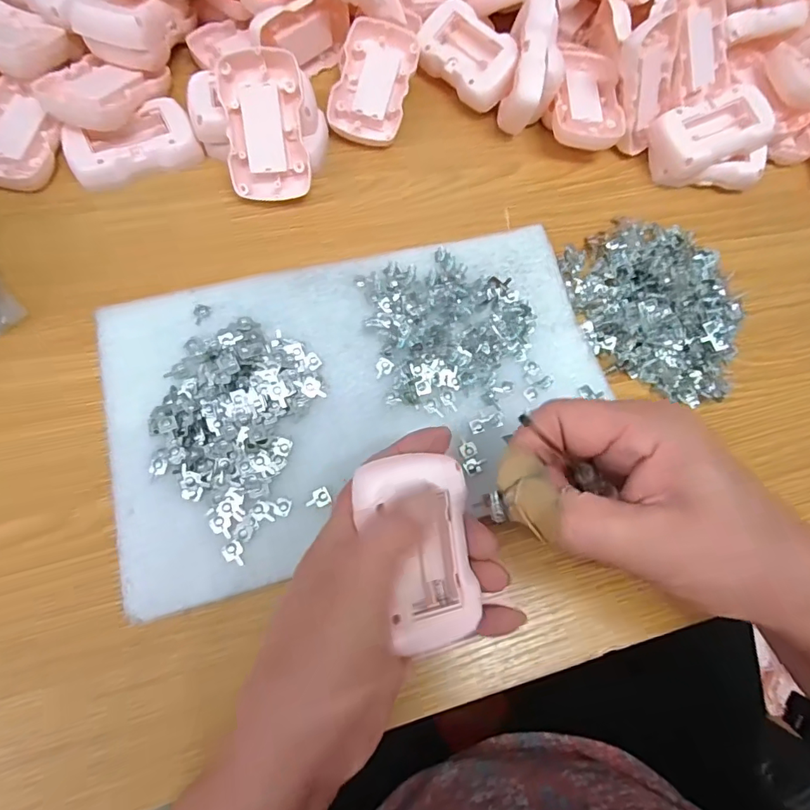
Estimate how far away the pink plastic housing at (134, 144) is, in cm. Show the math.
Edges: (67, 164), (191, 126)
True size ≈ 9.0 cm
Size in pixels = √((191 − 67)² + (164 − 126)²) = 130 px
Focal length ≈ 490 px
Depth = focal length × true size ÷ size in pixels = 490 × 9.0 ÷ 130 = 33.9 cm
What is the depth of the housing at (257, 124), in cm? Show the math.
Edges: (255, 46), (273, 202)
True size ≈ 10.7 cm
Size in pixels = √((273 − 255)² + (202 − 46)²) = 157 px
Depth = focal length × true size ÷ size in pixels = 490 × 10.7 ÷ 157 = 33.4 cm
